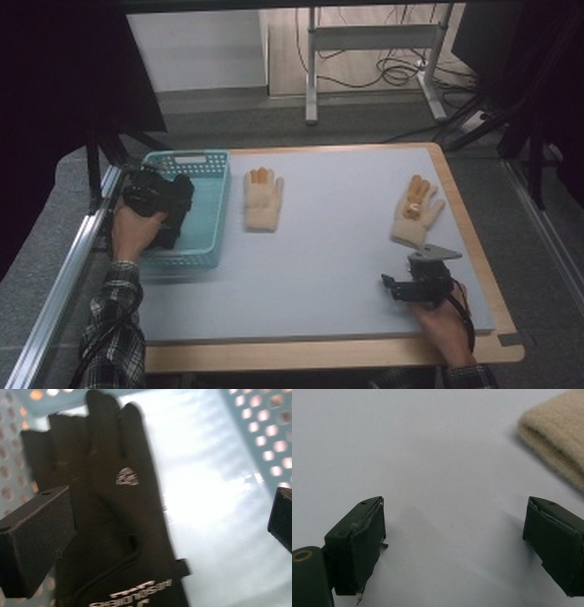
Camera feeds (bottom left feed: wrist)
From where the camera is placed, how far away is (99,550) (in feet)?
0.42

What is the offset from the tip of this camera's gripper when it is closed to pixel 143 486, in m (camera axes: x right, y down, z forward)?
(-0.019, -0.011, 0.038)

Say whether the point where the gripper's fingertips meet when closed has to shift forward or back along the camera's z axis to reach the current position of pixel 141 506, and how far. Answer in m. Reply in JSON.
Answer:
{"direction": "forward", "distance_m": 0.030}

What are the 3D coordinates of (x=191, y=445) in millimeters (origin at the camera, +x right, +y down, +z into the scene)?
(44, -51, 188)

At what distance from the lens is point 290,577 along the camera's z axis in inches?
6.04

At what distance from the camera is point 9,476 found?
13.7 cm

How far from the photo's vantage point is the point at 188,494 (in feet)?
0.57

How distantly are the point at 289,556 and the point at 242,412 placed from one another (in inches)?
5.31

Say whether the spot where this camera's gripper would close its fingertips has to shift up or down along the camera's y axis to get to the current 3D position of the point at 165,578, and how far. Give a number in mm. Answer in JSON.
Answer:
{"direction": "down", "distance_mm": 51}

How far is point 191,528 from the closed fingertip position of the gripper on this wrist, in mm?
64

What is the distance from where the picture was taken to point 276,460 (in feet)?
0.50

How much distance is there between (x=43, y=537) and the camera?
67mm

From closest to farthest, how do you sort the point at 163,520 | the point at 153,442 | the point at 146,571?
1. the point at 146,571
2. the point at 163,520
3. the point at 153,442

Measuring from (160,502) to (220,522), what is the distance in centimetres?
5.7

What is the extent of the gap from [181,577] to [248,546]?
68 millimetres

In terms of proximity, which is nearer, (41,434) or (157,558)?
(157,558)

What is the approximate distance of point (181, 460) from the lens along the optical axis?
183 mm

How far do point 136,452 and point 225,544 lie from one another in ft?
0.35

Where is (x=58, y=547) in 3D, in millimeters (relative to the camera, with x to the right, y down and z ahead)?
(-32, 18, 75)

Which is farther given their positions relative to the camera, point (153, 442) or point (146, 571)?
point (153, 442)

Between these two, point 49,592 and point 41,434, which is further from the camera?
point 41,434

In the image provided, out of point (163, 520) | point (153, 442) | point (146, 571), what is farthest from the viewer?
point (153, 442)

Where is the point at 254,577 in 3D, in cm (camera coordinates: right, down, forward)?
(8.8, 6.5, 15.4)

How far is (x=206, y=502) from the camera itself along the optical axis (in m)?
0.17

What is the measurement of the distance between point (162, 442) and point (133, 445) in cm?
4.3

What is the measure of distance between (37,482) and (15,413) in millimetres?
67

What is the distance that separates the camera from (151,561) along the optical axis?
130mm
